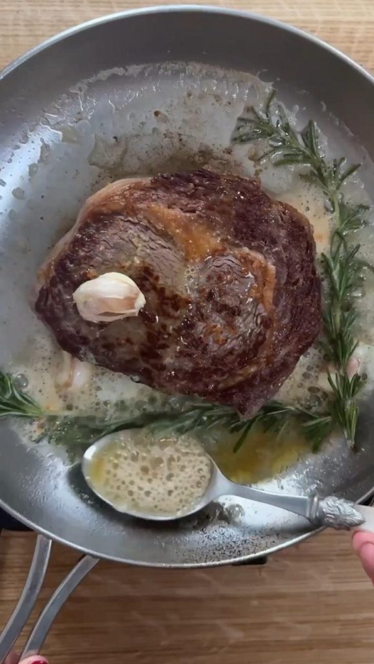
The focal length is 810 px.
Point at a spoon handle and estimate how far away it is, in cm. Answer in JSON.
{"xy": [307, 506], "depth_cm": 44.2}
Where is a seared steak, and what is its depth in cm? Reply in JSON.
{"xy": [190, 285], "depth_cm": 42.1}
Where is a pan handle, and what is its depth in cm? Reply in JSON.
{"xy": [56, 605], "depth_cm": 43.9}
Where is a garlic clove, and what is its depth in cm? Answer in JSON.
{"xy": [108, 298], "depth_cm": 40.9}
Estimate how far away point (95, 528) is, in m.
0.477
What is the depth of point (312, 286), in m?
0.458
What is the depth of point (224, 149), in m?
0.485
